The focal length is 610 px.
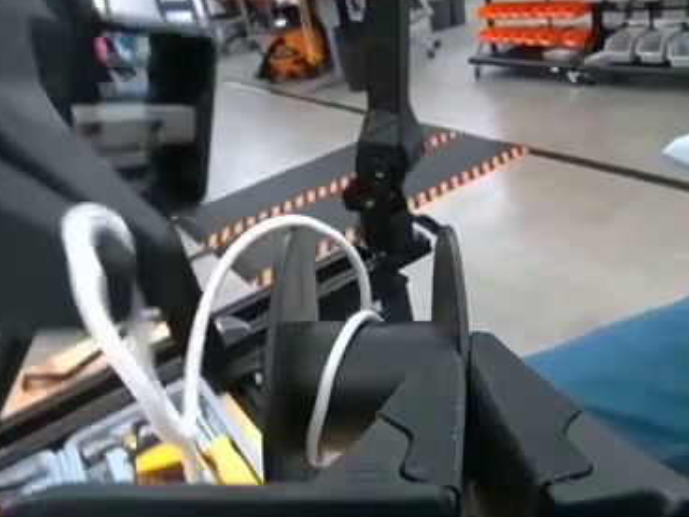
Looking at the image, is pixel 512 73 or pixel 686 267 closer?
pixel 686 267

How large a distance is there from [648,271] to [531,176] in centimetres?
88.0

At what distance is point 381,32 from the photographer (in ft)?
1.949

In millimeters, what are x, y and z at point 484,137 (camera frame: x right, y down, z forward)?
(727, -627, 3073)

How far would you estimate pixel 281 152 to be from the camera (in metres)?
3.471

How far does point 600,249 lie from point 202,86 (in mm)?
1974

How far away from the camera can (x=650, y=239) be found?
75.78 inches

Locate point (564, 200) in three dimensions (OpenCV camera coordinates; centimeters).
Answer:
(86.4, -22.7, 229.5)

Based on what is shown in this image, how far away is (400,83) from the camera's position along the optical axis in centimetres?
61.1

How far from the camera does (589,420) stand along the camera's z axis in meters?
0.068

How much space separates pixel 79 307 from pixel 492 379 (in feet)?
0.181

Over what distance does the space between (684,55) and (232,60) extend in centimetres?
396.3

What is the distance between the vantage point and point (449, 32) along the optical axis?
207.55 inches

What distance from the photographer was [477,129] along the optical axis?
3181 millimetres

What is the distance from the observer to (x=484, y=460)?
81 mm

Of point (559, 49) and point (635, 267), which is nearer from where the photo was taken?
point (635, 267)

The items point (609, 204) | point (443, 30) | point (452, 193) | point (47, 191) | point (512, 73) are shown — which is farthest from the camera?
point (443, 30)

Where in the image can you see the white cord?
(333,363)
